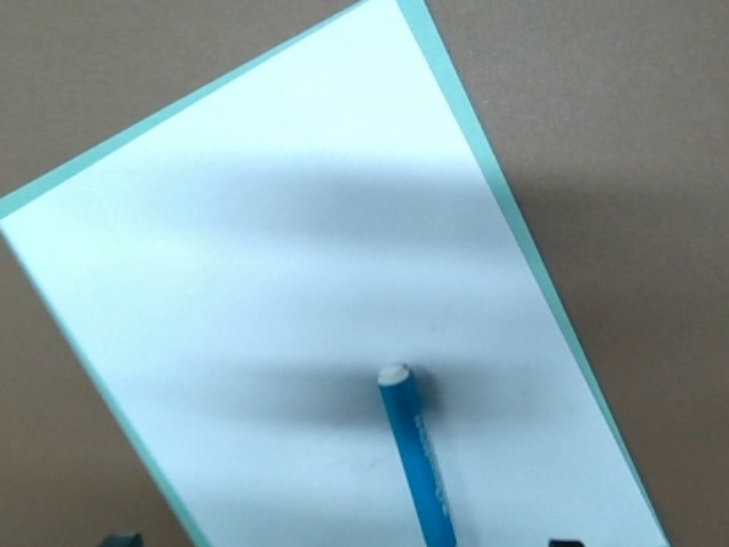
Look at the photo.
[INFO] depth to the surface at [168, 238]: 12.9 inches
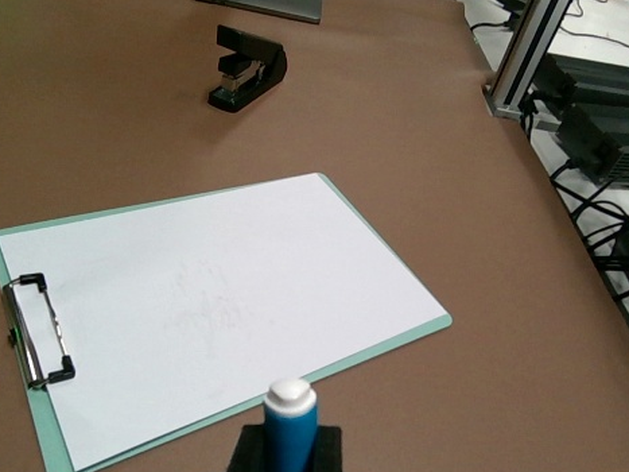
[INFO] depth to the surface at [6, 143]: 19.6 inches
